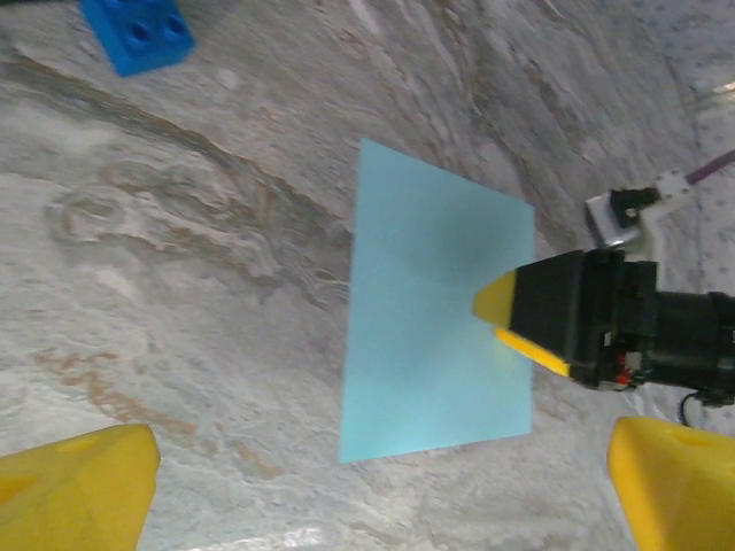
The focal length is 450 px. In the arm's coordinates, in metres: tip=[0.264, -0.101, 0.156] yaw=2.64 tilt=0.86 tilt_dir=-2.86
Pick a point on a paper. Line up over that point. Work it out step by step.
Paper: at (432, 383)
Spot straight below the gripper: (177, 383)
Gap right in the image ~ 0.167 m
Gap up in the image ~ -0.012 m
Image right, in the arm's axes = (cos(yaw), sin(yaw)) = (cos(2.64), sin(2.64)) = (-0.877, 0.481)
Image up, in the arm's axes = (-sin(yaw), cos(yaw)) = (-0.481, -0.877)
Move = gap right * image right + gap up * image up = 0.167 * (-0.877, 0.481) + (-0.012) * (-0.481, -0.877) = (-0.141, 0.091) m
Goal = tip + move = (0.264, -0.101) + (-0.141, 0.091) = (0.123, -0.010) m
Distance to move = sqrt((-0.141)**2 + 0.091**2) = 0.168 m
Lined up before moving (within 0.02 m)? 0.168 >= 0.02, so no
